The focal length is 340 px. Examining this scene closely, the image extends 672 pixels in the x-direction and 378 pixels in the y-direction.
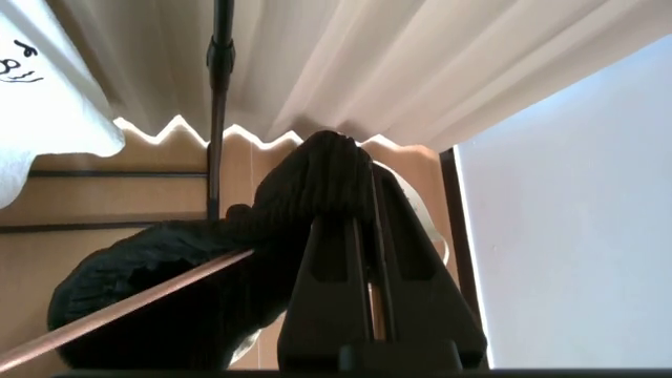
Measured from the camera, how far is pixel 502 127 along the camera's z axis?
125.0 centimetres

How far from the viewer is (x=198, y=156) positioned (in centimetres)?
119.1

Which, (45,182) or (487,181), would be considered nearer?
(45,182)

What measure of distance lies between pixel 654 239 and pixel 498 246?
488 millimetres

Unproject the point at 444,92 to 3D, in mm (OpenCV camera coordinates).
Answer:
(329, -287, 1032)

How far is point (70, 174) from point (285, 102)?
708 mm

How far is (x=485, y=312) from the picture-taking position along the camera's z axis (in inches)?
52.39

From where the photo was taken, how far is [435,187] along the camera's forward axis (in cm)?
153.3

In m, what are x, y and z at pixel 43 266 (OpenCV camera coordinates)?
(-0.830, 0.223, 0.953)

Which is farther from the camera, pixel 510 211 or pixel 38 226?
pixel 510 211

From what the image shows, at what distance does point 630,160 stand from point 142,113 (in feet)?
4.325

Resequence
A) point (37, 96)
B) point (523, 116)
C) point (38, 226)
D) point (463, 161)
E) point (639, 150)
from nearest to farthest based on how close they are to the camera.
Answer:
point (37, 96)
point (639, 150)
point (38, 226)
point (523, 116)
point (463, 161)

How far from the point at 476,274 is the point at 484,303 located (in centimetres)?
11.5

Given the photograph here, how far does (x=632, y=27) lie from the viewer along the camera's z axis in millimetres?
783

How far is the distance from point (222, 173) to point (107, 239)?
40.1cm

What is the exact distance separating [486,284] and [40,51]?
143.1 cm

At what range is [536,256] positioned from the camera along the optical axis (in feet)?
3.711

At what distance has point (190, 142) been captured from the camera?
3.921 feet

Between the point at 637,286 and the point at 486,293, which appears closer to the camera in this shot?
the point at 637,286

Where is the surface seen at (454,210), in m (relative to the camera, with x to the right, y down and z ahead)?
(0.515, 0.098, 1.488)

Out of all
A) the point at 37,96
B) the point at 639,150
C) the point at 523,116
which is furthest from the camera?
the point at 523,116

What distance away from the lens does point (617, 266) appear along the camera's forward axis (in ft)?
2.965

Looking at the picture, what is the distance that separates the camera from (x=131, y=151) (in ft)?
3.667
